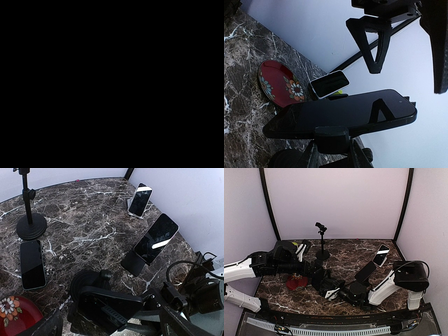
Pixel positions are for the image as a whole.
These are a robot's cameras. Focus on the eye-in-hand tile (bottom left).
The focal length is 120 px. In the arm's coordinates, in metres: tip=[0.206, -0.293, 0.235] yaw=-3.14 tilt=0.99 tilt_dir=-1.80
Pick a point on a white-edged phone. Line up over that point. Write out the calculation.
White-edged phone: at (32, 264)
Spot straight below the gripper: (99, 316)
Offset right in the image ≈ -0.158 m
Offset up in the image ≈ 0.117 m
Image right, in the arm's axes = (cos(yaw), sin(yaw)) = (cos(-3.14), sin(-3.14)) = (-1.000, -0.002)
Image up, in the arm's axes = (-sin(yaw), cos(yaw)) = (0.002, -1.000)
Move = offset right * image right + offset up * image up = -0.158 * (-1.000, -0.002) + 0.117 * (0.002, -1.000) = (0.158, -0.117) m
New position = tip + move = (0.206, -0.293) + (0.158, -0.117) = (0.364, -0.410) m
Distance to move = sqrt(0.158^2 + (-0.117)^2) = 0.197 m
Lined up before the move (within 0.02 m)? 0.197 >= 0.02, so no
